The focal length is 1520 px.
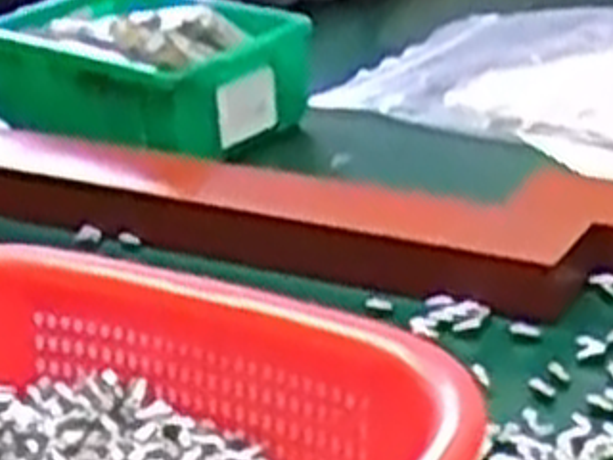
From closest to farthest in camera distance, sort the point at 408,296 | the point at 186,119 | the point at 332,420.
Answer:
the point at 332,420
the point at 408,296
the point at 186,119

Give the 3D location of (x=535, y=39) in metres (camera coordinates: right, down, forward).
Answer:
(0.121, -0.101, 0.801)

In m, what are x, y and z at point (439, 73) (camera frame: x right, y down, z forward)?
(0.068, -0.080, 0.775)

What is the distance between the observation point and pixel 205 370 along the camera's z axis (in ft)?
1.444

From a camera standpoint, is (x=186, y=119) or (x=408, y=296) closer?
(x=408, y=296)

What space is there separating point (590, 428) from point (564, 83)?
0.305 m

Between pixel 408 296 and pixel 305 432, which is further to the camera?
pixel 408 296

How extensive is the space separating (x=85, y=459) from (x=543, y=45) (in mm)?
454

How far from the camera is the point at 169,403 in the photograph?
0.440 meters

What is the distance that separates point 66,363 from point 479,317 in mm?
166

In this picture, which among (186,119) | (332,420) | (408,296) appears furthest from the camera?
(186,119)

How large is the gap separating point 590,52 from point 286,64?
6.34 inches

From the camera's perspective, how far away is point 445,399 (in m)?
0.362

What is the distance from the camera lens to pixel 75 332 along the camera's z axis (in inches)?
18.27

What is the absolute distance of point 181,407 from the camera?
44.0cm

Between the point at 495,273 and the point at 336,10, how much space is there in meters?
0.421

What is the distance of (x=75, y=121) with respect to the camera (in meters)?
0.738

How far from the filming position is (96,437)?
0.413m

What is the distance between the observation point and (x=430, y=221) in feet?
2.007

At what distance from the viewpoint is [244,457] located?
1.388 feet

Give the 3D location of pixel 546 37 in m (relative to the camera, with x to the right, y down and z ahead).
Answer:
(0.127, -0.102, 0.801)

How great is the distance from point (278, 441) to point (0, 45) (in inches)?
15.68
